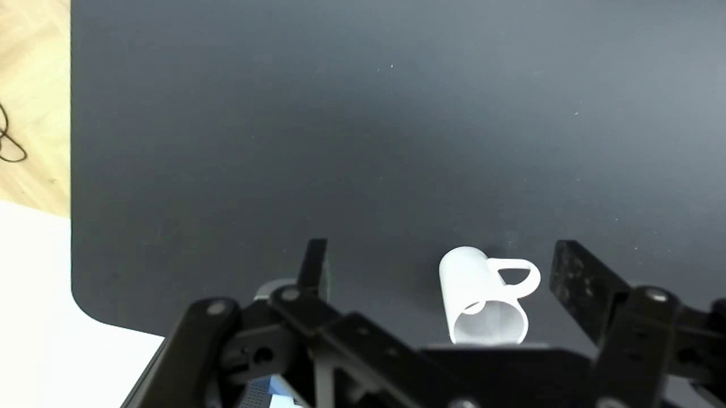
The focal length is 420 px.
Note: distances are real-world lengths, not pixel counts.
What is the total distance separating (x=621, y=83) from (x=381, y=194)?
306mm

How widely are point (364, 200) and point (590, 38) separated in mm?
317

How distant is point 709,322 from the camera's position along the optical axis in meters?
0.11

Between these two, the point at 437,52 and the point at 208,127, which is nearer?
the point at 437,52

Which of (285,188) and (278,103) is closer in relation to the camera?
(278,103)

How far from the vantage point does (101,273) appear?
59.6 cm

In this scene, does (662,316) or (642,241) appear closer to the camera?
(662,316)

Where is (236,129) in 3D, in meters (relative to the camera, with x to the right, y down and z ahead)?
(-0.156, -0.093, 0.506)

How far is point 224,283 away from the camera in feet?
1.96

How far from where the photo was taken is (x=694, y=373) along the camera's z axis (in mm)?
114

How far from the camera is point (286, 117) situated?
0.50 meters

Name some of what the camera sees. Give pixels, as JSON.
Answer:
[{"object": "spoon", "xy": [475, 307]}]

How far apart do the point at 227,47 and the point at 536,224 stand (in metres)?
0.44

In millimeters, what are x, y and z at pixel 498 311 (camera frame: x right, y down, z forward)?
(167, 132, 520)

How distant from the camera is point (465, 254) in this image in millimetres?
548

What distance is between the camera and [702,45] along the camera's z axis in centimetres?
45.9

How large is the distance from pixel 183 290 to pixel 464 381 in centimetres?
60.0

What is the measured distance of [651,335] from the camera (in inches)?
3.60
